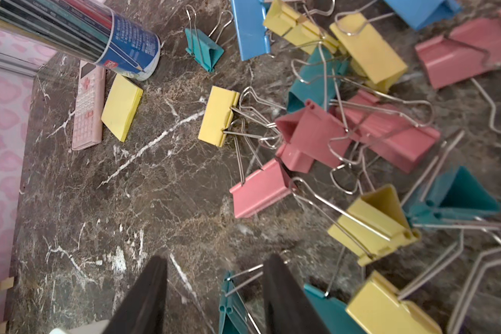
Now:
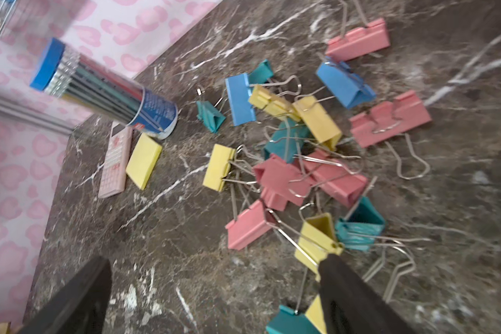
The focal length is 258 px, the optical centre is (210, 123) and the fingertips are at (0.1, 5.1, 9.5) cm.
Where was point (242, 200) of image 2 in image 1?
[249, 157]
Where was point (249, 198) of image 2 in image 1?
[259, 155]
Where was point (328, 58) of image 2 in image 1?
out of view
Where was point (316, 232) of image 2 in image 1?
[376, 213]
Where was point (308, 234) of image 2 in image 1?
[361, 214]
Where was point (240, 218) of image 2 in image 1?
[249, 181]
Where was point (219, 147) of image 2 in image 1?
[218, 90]
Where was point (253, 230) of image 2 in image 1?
[269, 197]
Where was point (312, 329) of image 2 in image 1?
[353, 325]
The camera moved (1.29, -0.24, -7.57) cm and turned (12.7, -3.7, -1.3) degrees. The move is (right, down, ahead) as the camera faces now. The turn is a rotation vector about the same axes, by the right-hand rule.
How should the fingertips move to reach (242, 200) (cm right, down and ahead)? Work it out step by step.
Same point in image 1: (249, 157)
Lens distortion: small
With the camera's turn undone = (249, 157) rotated by (-12.7, 3.7, 1.3) degrees = (268, 220)
Shift in x = 268 - 242 = 26 px
Pixels from centre = 268 - 210 = 58 px
Depth = (focal length · move right - pixels from centre · move ahead) / shift = (258 · 1.29 - 58 · (-7.57)) / 26 = (332.82 - (-439.06)) / 26 = 771.88 / 26 = 29.7 cm
Right of the camera ≈ 3.7 cm
Down from the camera ≈ 8.3 cm
Offset = (right, down, depth) - fingertips = (3.7, 8.3, 29.7) - (0.1, 5.1, 9.5) = (3.6, 3.2, 20.2) cm
Between the fingers? no
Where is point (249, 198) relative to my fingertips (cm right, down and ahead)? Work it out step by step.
Same point in image 1: (259, 155)
Lens distortion: small
With the camera's turn undone = (259, 155) rotated by (-12.7, 3.7, 1.3) degrees = (278, 218)
Shift in x = 278 - 249 = 29 px
Pixels from centre = 278 - 210 = 68 px
Depth = (focal length · move right - pixels from centre · move ahead) / shift = (258 · 1.29 - 68 · (-7.57)) / 29 = (332.82 - (-514.76)) / 29 = 847.58 / 29 = 29.2 cm
Right of the camera ≈ 4.5 cm
Down from the camera ≈ 7.9 cm
Offset = (right, down, depth) - fingertips = (4.5, 7.9, 29.2) - (0.1, 5.1, 9.5) = (4.4, 2.8, 19.7) cm
Between the fingers? no
